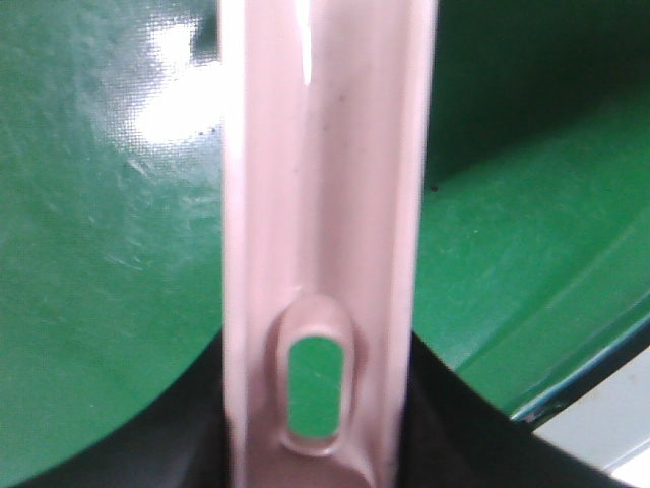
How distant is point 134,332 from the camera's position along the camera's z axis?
0.704ft

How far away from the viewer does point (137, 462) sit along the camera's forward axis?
62mm

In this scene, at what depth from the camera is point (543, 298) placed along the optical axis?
19.3cm

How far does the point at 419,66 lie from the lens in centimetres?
11.5

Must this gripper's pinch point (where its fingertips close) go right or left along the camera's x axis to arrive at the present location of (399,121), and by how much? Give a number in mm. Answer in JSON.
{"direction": "right", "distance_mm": 19}

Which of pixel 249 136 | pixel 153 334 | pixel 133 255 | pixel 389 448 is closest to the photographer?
pixel 389 448

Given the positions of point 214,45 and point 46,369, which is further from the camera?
point 46,369

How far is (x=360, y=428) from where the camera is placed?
72 millimetres

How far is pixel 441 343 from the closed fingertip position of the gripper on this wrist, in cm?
10.4

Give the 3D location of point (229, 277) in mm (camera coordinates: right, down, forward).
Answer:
(-16, 11, 101)

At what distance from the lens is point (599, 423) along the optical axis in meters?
0.197

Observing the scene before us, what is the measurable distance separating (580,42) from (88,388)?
0.238 meters

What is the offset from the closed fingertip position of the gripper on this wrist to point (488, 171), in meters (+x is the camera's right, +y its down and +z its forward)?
(0.059, -0.047, 0.046)

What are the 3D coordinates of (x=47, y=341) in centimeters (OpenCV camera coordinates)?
(-11.3, 5.1, 22.0)

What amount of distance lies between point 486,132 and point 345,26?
73 mm

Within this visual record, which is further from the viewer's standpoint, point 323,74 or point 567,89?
point 567,89

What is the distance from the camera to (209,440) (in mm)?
70

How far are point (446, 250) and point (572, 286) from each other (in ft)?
0.168

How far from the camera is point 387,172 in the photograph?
0.107 meters

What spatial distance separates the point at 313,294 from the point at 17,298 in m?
0.155

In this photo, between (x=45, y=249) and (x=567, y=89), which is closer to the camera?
(x=567, y=89)

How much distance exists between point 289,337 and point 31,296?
0.498ft

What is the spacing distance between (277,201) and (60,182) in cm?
10.5

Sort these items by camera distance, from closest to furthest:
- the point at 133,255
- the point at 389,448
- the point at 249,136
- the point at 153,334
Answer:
the point at 389,448, the point at 249,136, the point at 133,255, the point at 153,334

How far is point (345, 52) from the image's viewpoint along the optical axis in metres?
0.108

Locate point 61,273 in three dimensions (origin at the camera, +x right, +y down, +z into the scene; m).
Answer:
(-0.097, 0.020, 0.200)

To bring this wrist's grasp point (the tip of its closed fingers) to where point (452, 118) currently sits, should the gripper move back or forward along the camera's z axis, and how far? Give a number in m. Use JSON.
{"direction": "forward", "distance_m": 0.038}
